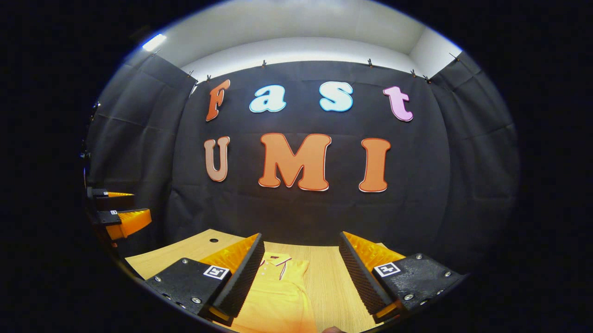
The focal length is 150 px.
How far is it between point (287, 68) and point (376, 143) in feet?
2.376

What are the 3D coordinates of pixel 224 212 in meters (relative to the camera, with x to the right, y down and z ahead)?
(-0.429, 0.272, 0.776)

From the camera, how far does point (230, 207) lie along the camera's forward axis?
2.521 ft

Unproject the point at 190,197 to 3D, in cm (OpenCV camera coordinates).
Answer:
(-71.6, 20.0, 79.5)

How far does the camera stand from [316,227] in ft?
2.351

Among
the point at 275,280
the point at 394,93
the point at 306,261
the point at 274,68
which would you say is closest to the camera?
the point at 275,280

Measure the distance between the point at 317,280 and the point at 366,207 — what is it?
458mm

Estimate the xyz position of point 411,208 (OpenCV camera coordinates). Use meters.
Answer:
(0.640, 0.237, 0.638)

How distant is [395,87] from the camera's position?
61.2 centimetres

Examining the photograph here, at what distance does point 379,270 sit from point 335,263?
60.9 cm

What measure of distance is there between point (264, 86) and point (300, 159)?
1.793 ft

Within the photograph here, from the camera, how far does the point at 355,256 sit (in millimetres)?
92

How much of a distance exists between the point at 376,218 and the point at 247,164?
29.62 inches

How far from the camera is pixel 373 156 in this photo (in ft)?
2.150

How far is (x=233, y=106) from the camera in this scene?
0.756 m

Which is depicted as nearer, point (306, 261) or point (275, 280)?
point (275, 280)

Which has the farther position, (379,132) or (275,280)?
(379,132)

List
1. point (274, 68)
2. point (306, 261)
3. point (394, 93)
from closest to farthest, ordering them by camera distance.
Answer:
point (306, 261) < point (394, 93) < point (274, 68)

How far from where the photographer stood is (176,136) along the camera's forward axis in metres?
0.767

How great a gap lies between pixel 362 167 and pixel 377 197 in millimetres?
195

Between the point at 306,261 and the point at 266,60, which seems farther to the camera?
the point at 266,60

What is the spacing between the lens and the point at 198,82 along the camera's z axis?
804 mm

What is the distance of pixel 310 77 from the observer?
69.0 centimetres
